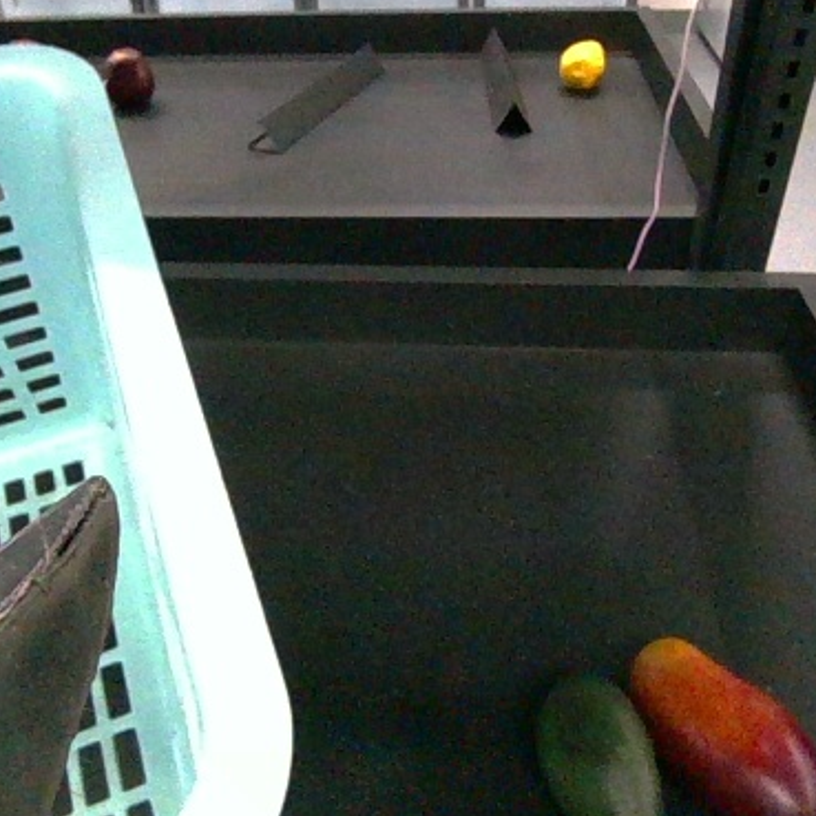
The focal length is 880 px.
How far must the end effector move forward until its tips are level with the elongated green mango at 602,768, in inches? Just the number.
7.6
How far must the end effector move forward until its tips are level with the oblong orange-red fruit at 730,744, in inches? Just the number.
8.1
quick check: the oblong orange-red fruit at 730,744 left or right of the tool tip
right
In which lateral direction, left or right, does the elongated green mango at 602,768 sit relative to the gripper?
right
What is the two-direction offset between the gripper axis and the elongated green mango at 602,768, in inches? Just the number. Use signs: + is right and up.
3.6, -13.7
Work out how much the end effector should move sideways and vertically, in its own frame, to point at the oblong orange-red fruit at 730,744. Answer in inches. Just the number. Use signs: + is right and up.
6.2, -13.6
